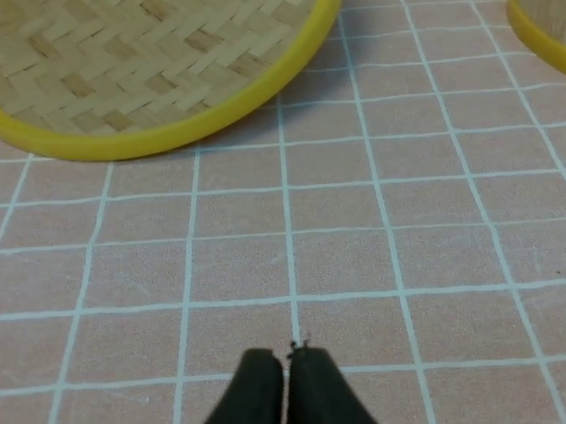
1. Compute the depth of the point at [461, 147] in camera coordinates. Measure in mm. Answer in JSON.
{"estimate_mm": 391}
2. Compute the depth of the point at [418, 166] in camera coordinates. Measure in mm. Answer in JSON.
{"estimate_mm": 379}
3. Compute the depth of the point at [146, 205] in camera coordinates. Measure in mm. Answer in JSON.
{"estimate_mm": 365}
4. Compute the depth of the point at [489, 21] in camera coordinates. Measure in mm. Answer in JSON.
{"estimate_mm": 498}
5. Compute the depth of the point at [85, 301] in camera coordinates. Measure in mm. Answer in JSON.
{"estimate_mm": 316}
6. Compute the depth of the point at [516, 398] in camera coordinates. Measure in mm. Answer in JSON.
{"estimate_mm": 271}
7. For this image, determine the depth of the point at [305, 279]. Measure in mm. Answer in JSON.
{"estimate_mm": 321}
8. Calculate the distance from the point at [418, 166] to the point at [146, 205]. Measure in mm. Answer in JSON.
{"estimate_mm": 145}
